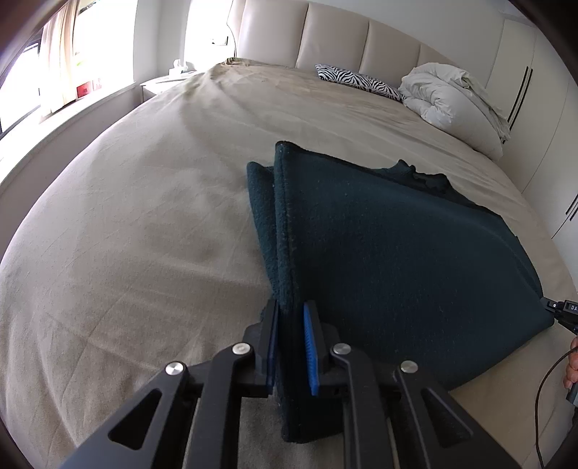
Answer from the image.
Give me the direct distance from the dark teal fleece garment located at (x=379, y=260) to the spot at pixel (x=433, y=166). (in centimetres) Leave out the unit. 36.1
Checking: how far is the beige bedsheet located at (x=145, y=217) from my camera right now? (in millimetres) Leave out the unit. 151
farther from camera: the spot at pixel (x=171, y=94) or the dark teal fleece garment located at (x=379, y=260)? spot at pixel (x=171, y=94)
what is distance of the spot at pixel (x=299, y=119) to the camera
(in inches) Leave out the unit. 13.9
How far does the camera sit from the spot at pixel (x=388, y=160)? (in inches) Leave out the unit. 12.3
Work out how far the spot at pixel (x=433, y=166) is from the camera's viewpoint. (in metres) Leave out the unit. 0.364
